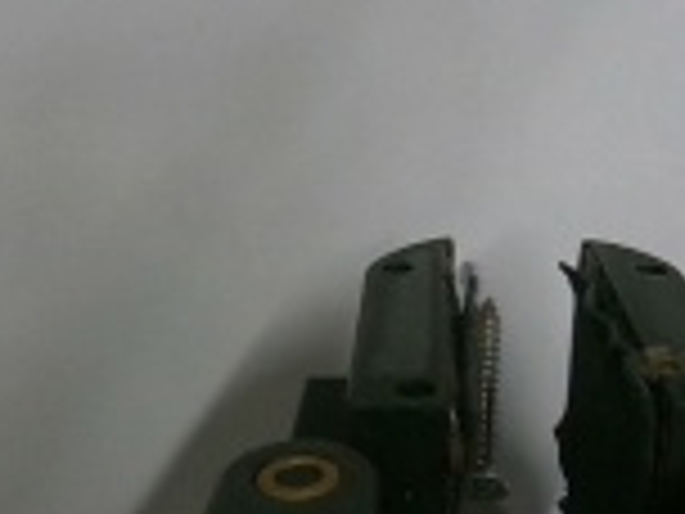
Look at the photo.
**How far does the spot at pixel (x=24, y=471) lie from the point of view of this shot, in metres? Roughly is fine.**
0.10

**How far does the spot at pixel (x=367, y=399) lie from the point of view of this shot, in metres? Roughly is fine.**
0.07

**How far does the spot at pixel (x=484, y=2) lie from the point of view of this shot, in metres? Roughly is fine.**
0.14

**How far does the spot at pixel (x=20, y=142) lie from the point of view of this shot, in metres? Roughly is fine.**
0.12

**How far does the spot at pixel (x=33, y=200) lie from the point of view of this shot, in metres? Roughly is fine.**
0.12

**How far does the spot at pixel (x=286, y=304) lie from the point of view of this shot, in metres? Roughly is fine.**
0.12

